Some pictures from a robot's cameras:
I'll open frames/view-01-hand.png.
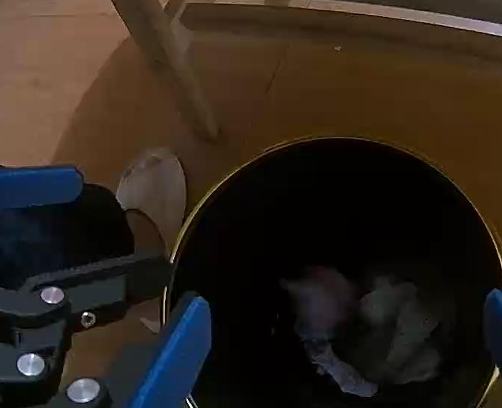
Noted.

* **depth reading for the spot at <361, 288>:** 0.483 m
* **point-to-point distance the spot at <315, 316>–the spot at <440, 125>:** 0.284 m
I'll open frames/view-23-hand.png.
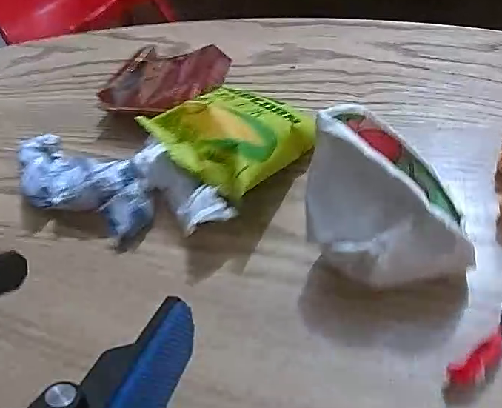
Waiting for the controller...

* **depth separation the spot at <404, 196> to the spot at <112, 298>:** 0.073 m
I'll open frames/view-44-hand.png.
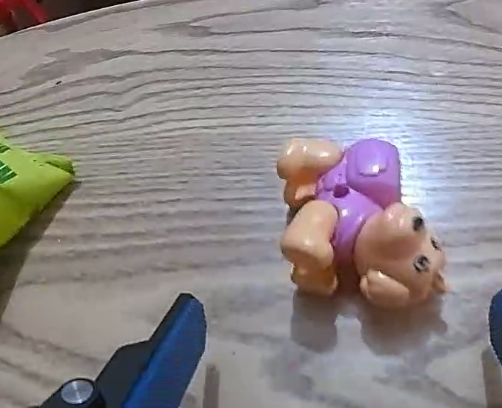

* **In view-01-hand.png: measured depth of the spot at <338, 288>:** 0.492 m
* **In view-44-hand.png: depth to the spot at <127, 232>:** 0.169 m
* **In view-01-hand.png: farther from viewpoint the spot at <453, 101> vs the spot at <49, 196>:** The spot at <453, 101>
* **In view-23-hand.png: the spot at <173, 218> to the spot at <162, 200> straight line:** 0.017 m
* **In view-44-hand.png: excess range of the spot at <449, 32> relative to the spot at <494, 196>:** 0.048 m
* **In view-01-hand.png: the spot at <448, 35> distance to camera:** 0.331 m
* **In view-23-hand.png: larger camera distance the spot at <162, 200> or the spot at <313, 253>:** The spot at <162, 200>
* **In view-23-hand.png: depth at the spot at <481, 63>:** 0.279 m
